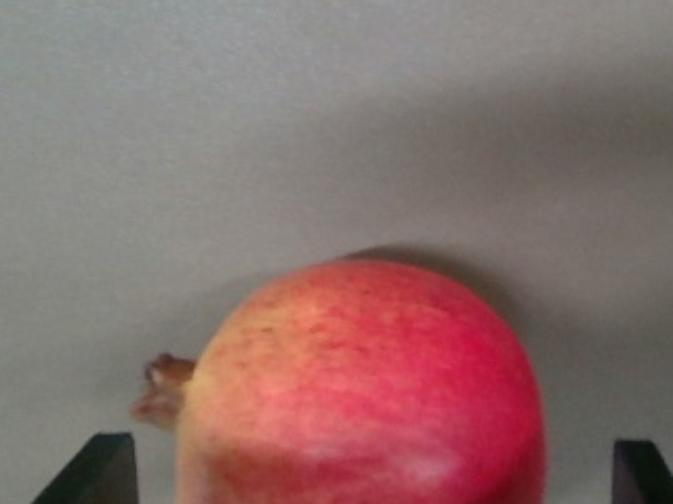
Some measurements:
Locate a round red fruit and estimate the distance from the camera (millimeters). (x=366, y=454), 143 mm
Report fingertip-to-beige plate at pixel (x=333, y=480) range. Not in the image
